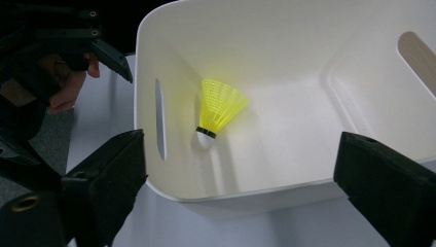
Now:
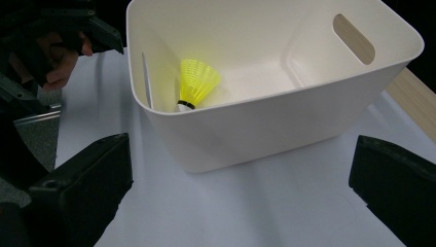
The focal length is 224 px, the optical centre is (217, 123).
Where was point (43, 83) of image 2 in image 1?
[47, 107]
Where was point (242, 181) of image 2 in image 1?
[266, 231]
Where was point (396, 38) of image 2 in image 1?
out of view
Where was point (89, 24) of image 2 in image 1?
[94, 47]
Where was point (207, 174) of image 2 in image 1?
[226, 218]
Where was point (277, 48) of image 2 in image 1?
[317, 64]
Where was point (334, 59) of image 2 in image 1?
[394, 87]
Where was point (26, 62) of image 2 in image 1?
[26, 86]
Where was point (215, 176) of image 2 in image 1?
[235, 221]
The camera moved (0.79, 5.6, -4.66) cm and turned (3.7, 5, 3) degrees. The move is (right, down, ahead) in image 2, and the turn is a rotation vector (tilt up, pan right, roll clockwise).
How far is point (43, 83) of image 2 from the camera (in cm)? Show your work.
In image 1: (47, 107)
Lens distortion: small
With the camera's turn undone = (47, 107) rotated by (-3.7, -5, -3) degrees = (14, 131)
Shift in y = 131 − 83 = 48 px
Pixels from centre = 131 − 123 = 8 px
Depth = (focal length × move down − pixels from centre × move ahead) ÷ shift = (224 × 5.6 − 8 × (-4.66)) ÷ 48 = (1254.4 − (-37.28)) ÷ 48 = 1291.68 ÷ 48 = 26.9 cm
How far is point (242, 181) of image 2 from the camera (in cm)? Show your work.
In image 1: (266, 231)
Lens distortion: small
With the camera's turn undone = (266, 231) rotated by (-3.7, -5, -3) degrees = (253, 245)
Shift in y = 245 − 181 = 64 px
Pixels from centre = 245 − 123 = 122 px
Depth = (focal length × move down − pixels from centre × move ahead) ÷ shift = (224 × 5.6 − 122 × (-4.66)) ÷ 64 = (1254.4 − (-568.52)) ÷ 64 = 1822.92 ÷ 64 = 28.5 cm
